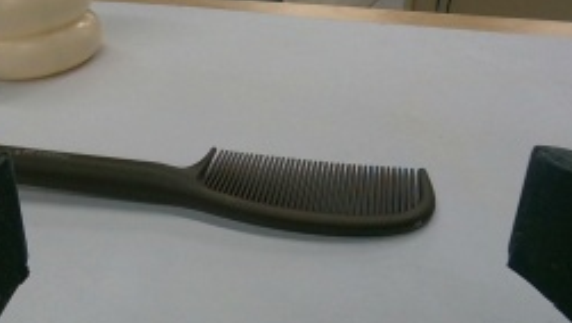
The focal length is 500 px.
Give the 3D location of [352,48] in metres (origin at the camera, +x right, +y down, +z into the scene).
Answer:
(0.048, -0.084, 0.379)

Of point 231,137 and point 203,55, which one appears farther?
point 203,55

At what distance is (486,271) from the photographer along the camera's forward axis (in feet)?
0.61

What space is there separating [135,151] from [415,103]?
0.16 metres

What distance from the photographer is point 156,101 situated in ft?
1.04

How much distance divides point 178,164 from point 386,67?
0.17m

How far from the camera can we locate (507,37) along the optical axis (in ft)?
1.25

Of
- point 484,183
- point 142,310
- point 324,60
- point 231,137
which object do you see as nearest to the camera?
point 142,310

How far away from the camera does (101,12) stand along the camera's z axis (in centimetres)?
48.8

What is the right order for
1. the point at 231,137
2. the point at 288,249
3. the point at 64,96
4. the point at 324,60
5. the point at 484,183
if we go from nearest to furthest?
the point at 288,249, the point at 484,183, the point at 231,137, the point at 64,96, the point at 324,60

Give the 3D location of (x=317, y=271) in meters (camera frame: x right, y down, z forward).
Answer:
(0.012, 0.042, 0.189)

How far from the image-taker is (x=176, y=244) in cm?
20.3

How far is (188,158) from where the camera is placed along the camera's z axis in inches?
10.18

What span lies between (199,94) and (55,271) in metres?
0.16

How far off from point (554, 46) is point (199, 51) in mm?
253

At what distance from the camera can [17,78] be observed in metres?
0.35

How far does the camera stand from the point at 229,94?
1.056ft

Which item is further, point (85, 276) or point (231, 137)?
point (231, 137)

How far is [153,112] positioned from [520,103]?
8.40 inches

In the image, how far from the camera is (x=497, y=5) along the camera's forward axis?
1469 millimetres

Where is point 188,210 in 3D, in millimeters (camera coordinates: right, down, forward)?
(-45, 22, 222)

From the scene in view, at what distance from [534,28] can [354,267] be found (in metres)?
0.35

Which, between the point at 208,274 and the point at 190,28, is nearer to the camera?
the point at 208,274
